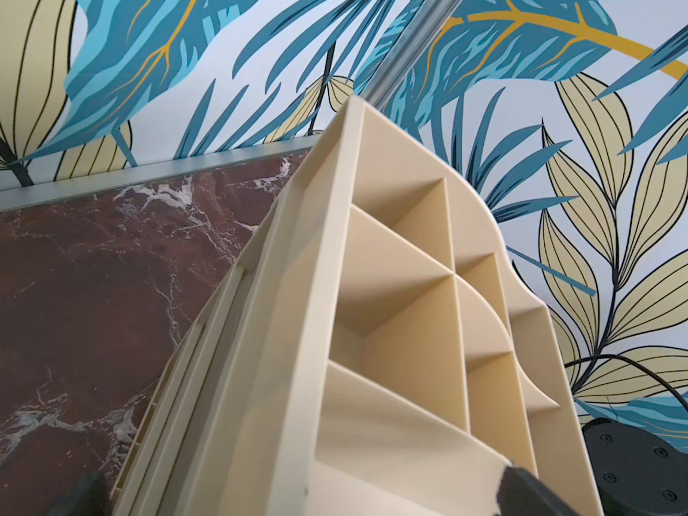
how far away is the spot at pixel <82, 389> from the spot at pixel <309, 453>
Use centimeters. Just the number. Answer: 30.0
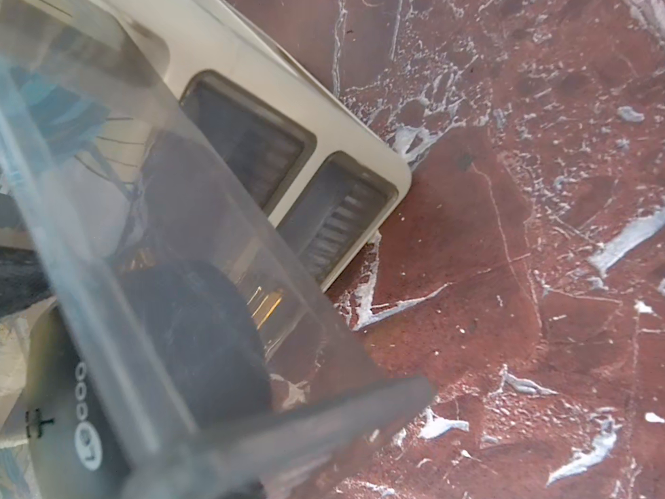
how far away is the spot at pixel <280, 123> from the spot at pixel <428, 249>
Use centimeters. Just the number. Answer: 11.5
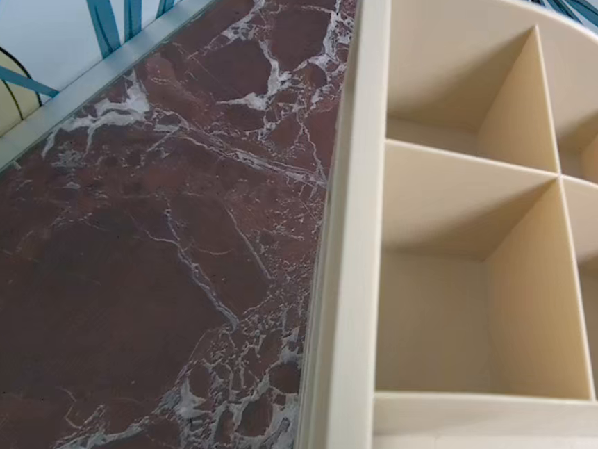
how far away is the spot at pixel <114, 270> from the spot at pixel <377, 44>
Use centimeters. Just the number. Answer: 31.5
